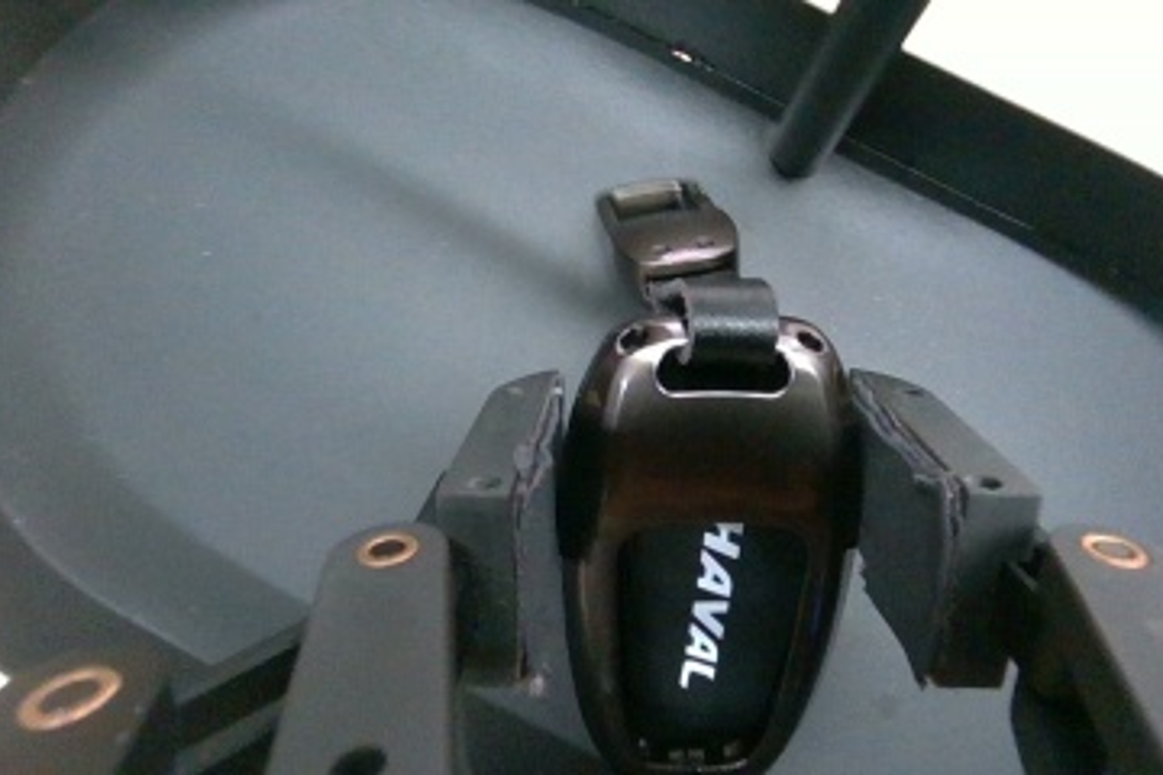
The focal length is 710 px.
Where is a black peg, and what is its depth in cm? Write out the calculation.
Pixel: (841, 82)
Edge pixels: (810, 61), (868, 97)
Span in the image = sqrt((868 - 810)^2 + (97 - 61)^2) = 68 px
Physical span ≈ 1.2 cm
Distance = focal length * physical span / span in the image = 710 * 1.2 / 68 = 12.5 cm
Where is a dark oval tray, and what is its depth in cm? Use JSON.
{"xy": [253, 243], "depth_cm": 14.3}
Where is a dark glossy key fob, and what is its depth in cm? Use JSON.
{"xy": [705, 534], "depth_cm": 8.8}
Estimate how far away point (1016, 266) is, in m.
0.149
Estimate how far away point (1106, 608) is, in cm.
5.8
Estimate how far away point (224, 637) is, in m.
0.131
